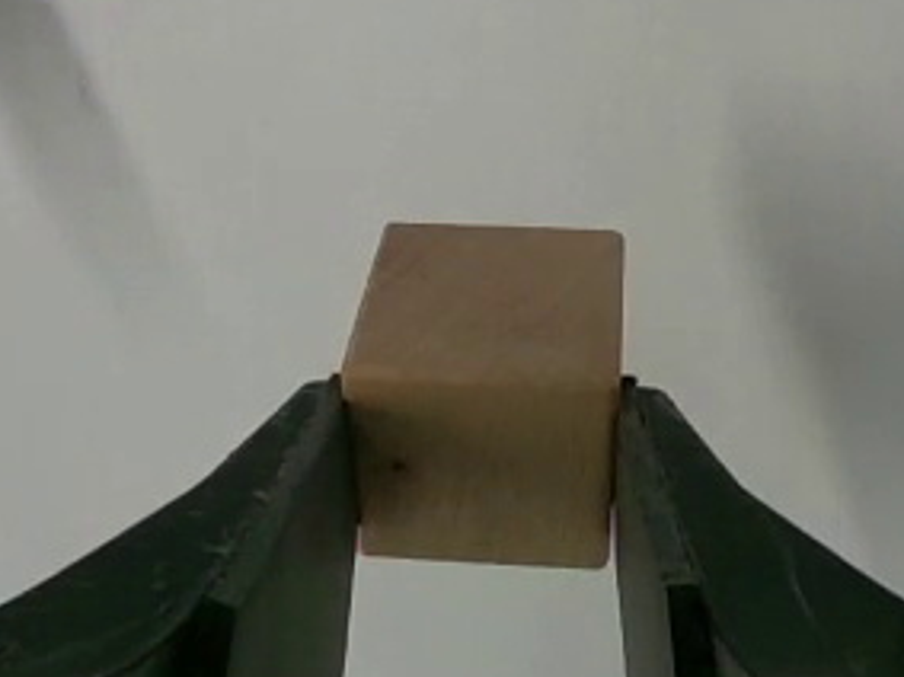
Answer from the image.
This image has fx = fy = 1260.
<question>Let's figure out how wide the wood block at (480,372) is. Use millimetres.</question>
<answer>30</answer>
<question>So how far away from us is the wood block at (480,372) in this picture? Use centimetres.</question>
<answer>13.8</answer>
